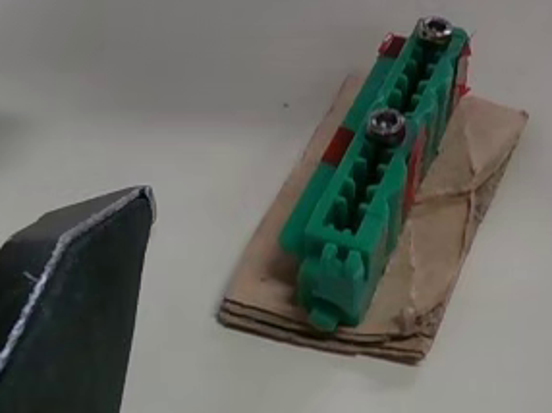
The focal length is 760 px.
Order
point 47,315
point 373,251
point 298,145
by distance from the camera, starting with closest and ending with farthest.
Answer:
point 47,315 < point 373,251 < point 298,145

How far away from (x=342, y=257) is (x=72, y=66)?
0.07 m

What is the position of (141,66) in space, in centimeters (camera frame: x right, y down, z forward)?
(-2.3, -2.5, 13.5)

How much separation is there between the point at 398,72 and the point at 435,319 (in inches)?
1.39

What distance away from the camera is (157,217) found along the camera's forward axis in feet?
0.38

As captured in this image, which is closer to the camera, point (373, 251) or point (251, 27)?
point (373, 251)

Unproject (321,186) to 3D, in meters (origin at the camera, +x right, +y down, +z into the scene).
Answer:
(0.006, -0.003, 0.100)

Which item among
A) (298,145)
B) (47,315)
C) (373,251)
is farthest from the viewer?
(298,145)

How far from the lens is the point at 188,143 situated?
123 mm

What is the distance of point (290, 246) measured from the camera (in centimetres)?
9.5

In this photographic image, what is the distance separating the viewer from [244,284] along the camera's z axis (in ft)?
0.34

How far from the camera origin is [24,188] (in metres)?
0.12

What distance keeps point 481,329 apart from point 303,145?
0.04 m

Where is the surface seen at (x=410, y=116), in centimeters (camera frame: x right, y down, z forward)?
(1.8, -1.2, 10.2)

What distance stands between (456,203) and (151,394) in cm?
4.8

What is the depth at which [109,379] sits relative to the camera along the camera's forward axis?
88 mm

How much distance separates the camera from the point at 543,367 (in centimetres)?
9.5

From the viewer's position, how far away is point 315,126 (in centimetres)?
12.4

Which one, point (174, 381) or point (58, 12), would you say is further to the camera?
point (58, 12)

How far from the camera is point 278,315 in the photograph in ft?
0.33

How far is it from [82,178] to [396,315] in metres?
0.05

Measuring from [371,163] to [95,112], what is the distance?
51 millimetres

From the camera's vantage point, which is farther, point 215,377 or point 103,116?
point 103,116
